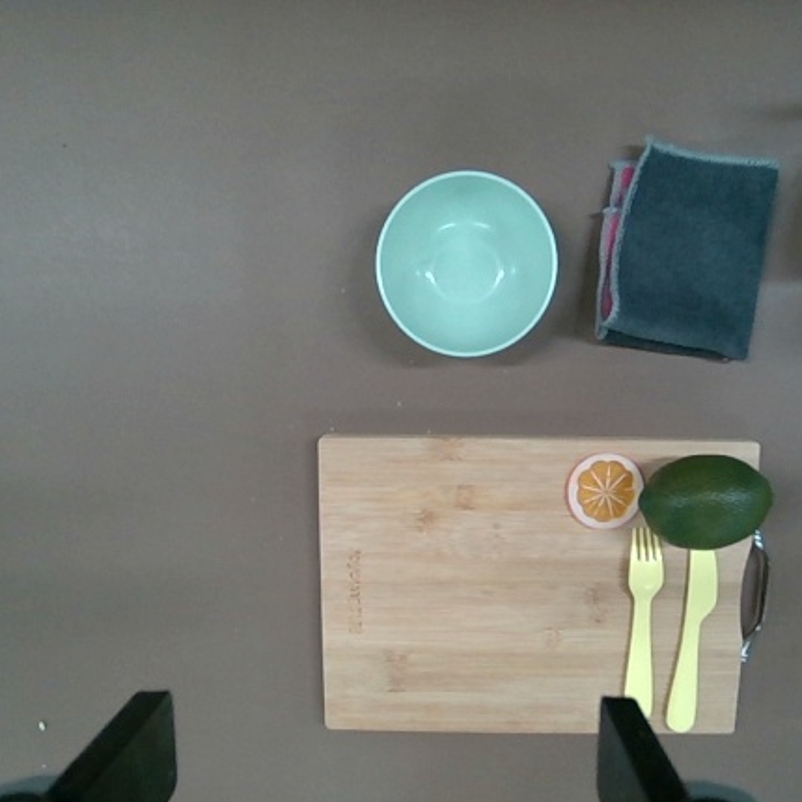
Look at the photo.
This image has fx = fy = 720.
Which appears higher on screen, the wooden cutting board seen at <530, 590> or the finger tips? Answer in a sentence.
In the 2D image, the wooden cutting board seen at <530, 590> appears higher than the finger tips.

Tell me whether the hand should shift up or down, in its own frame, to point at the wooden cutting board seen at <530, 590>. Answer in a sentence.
Move the gripper down.

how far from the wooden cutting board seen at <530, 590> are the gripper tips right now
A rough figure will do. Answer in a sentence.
That's about 0.41 m.

